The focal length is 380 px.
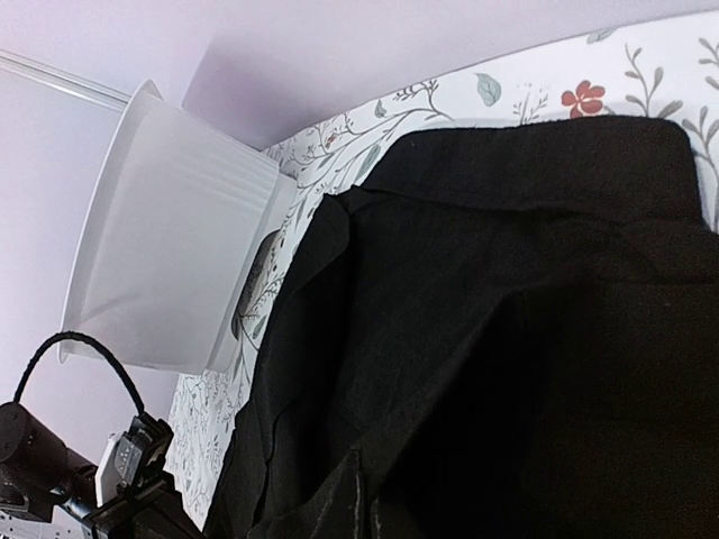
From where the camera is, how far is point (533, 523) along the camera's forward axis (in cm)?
7.7

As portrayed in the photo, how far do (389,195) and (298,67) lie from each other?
0.18 m

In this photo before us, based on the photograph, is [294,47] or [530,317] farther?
[294,47]

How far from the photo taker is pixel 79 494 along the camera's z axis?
215 mm

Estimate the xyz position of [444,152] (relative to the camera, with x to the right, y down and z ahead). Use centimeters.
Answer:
(3.5, -4.9, 15.4)

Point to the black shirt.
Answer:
(506, 282)

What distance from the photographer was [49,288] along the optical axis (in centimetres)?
54.7

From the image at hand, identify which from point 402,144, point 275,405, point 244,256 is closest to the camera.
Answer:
point 275,405

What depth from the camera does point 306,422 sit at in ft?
0.53

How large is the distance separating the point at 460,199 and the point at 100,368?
2.471ft

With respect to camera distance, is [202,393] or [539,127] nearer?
[539,127]

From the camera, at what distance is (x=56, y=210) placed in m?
0.54

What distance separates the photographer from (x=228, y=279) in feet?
1.10

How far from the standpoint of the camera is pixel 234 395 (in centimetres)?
32.5

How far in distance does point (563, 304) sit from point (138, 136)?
0.998ft

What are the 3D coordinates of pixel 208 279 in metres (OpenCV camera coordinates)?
(-0.137, 0.010, 0.325)

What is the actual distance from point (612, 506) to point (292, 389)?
0.443ft

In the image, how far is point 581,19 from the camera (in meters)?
0.12
